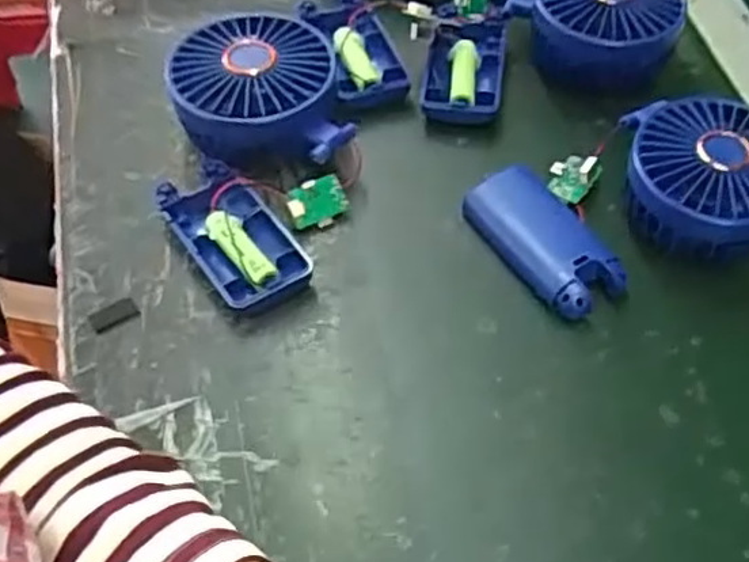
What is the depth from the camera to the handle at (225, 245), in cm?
40.7
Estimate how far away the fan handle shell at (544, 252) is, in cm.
41.8
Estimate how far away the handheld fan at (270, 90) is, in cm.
44.1
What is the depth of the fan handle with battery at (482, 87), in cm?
48.3
